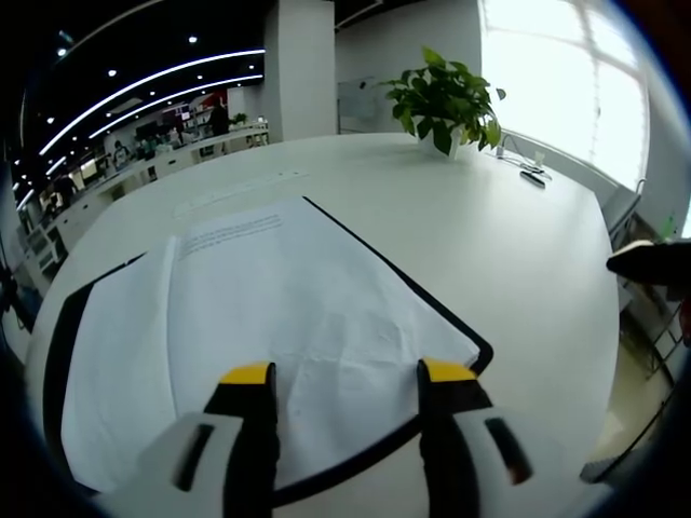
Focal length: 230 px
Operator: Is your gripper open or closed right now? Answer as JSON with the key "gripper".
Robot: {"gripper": "open"}
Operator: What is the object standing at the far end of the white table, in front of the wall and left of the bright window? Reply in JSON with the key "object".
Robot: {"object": "potted plant with green leaves"}
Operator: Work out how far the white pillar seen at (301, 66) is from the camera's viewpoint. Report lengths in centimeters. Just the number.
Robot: 187.4
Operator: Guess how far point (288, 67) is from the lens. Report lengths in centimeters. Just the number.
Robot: 181.7
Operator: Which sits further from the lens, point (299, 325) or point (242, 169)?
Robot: point (242, 169)
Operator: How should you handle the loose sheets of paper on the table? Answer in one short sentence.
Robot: Grip them gently by an edge so they don't crease or tear.
